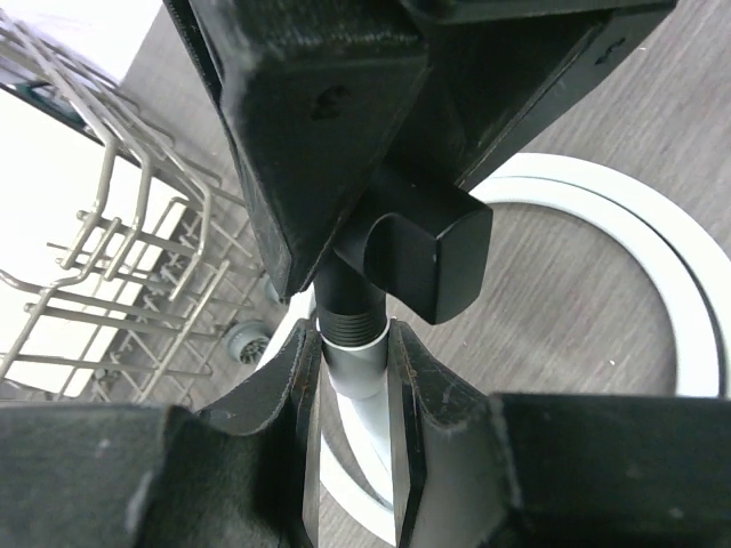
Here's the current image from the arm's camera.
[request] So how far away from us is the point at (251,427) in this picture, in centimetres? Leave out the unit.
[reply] 6.6
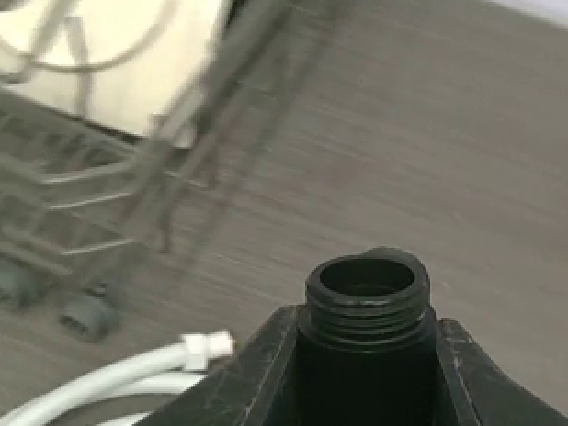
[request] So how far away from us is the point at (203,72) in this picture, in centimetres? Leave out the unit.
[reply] 40.7
